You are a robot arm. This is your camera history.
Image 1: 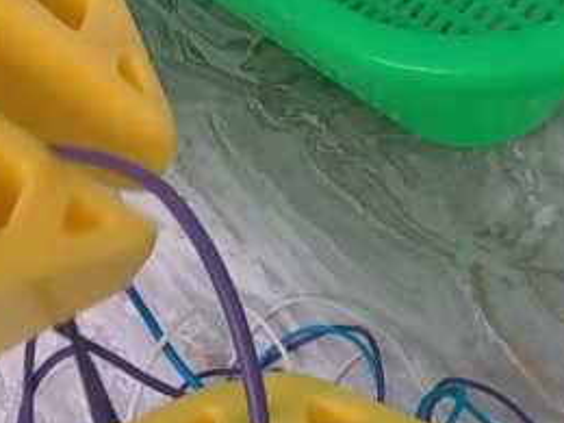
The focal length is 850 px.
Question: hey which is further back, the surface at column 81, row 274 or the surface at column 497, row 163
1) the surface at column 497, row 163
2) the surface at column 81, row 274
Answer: 1

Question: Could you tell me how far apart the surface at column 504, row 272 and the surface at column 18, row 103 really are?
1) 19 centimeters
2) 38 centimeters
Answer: 1

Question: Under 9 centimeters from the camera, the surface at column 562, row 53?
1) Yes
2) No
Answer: 2

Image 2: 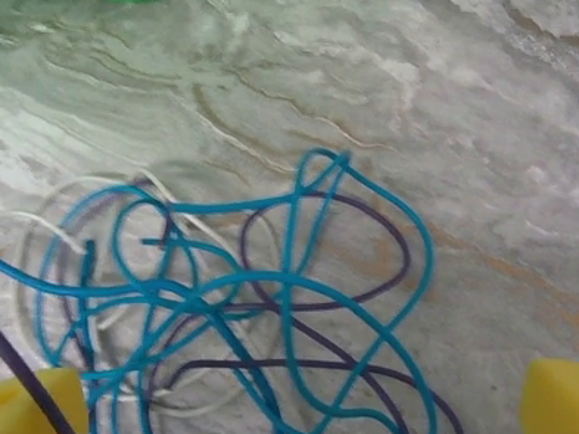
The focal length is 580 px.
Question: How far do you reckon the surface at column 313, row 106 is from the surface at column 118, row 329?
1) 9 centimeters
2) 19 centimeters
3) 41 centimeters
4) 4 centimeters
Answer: 1

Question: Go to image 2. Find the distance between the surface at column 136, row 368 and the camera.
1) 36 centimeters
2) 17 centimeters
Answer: 2

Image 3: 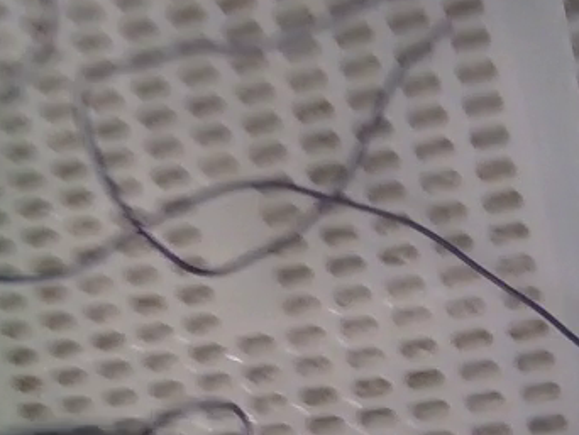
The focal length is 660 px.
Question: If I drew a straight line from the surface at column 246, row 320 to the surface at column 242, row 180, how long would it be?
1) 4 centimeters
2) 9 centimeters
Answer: 1

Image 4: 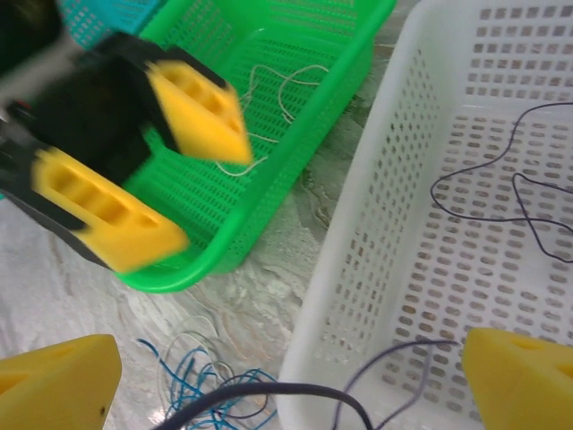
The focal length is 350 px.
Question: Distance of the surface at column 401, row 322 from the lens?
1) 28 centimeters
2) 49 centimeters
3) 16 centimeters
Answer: 1

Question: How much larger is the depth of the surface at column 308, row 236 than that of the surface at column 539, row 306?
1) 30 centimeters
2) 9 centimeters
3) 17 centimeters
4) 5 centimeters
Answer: 2

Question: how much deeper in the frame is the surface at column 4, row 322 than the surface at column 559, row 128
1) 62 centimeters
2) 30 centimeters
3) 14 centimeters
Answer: 3

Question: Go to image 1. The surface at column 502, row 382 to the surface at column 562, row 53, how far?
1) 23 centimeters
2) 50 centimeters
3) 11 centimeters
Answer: 3

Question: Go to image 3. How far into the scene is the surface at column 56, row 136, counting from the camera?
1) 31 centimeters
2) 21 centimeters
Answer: 2

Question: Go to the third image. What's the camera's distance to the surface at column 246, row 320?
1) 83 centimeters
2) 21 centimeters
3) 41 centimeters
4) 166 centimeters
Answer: 2

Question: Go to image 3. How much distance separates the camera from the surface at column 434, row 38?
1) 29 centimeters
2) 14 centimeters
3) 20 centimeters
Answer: 3

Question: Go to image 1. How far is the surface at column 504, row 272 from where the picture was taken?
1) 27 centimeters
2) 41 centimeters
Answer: 1

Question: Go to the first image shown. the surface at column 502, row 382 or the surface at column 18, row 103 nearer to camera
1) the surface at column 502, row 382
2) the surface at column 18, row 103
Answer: 2

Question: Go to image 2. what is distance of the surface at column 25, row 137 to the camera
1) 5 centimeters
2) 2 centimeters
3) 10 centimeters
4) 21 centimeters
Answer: 4

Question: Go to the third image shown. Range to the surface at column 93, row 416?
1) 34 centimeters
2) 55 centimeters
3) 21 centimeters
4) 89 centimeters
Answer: 3

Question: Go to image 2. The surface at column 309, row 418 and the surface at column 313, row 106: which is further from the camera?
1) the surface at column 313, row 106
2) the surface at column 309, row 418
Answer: 1

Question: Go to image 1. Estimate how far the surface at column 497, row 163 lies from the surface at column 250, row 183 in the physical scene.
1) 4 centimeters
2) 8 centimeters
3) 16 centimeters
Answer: 2

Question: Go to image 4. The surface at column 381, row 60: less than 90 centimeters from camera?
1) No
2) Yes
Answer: 2

